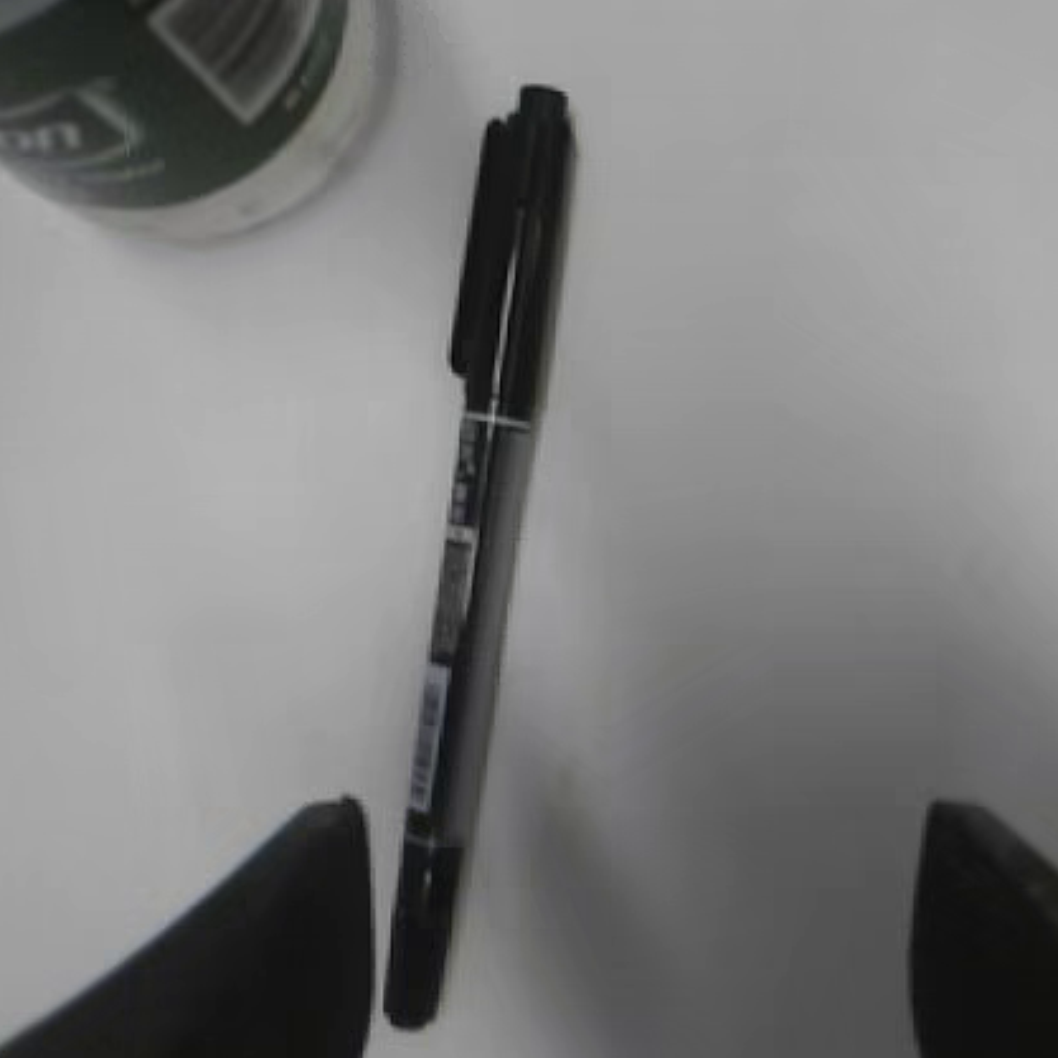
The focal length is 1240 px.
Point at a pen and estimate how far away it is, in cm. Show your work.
Location: (473, 541)
Edge pixels: (417, 1028), (534, 86)
Span in the image = √((534 − 417)² + (1028 − 86)²) = 949 px
Real span ≈ 14.0 cm
Distance from the camera = focal length × real span / span in the image = 1240 × 14.0 / 949 = 18.3 cm
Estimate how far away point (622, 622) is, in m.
0.191
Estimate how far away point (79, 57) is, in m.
0.124
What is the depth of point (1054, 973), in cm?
8.7
